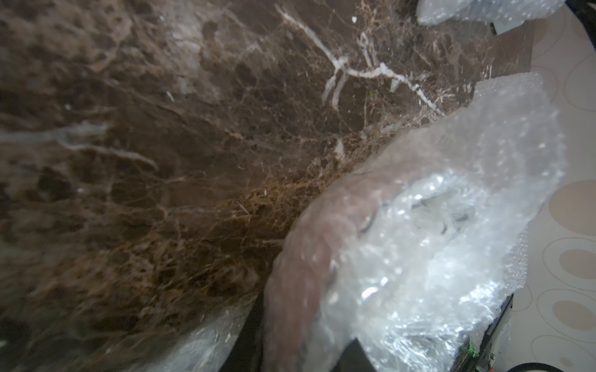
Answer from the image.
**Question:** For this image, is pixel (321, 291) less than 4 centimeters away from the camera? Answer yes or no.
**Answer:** No.

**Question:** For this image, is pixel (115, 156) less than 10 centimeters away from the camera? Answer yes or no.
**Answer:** Yes.

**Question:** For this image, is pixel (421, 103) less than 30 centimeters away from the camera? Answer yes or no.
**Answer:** Yes.

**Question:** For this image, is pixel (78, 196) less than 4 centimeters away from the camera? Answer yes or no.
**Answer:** No.

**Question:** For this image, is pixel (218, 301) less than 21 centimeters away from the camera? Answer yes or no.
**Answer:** Yes.

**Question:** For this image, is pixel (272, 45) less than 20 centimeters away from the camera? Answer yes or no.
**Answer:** Yes.

